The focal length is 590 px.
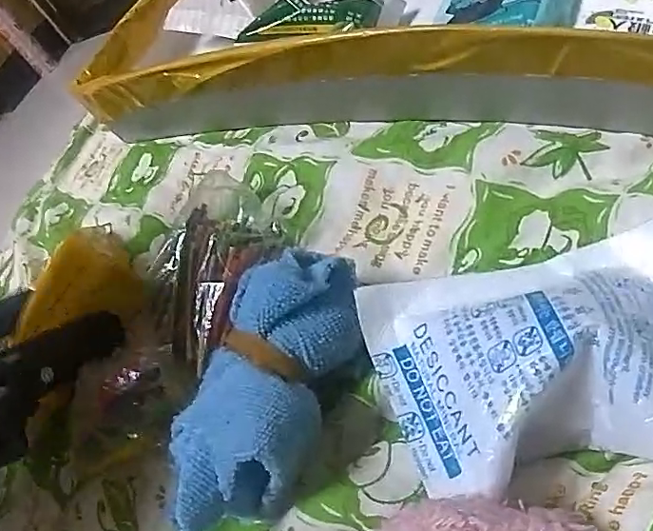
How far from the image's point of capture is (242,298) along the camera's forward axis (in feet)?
0.517

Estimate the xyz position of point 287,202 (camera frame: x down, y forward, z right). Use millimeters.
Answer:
(-22, 206, -14)

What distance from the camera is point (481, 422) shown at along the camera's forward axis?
115 millimetres

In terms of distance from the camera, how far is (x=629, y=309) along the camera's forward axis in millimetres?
117

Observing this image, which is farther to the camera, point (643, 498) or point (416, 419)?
point (416, 419)

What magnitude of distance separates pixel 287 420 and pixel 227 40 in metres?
0.219

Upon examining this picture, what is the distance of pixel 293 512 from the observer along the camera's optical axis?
5.52 inches

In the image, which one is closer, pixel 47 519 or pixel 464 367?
pixel 464 367

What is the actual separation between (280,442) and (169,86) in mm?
161

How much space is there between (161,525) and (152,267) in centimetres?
10.2

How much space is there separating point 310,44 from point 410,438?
0.411ft

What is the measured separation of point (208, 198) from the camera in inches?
9.10

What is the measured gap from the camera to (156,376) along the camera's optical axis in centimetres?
18.1

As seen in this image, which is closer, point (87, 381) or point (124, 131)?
point (87, 381)

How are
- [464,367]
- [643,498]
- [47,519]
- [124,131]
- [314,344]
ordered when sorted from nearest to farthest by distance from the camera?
[643,498] → [464,367] → [314,344] → [47,519] → [124,131]

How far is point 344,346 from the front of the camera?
0.146 m

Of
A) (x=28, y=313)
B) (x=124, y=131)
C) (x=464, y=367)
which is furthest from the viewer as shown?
(x=124, y=131)

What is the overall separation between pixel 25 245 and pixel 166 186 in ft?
0.336

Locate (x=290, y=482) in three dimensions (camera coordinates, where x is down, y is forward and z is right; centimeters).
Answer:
(5.0, 13.2, -1.0)

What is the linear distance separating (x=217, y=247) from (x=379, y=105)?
74 millimetres

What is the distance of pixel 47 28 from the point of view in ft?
7.748

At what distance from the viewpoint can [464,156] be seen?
0.179m

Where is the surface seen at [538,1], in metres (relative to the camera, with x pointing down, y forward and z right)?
(-0.087, 0.164, 0.060)
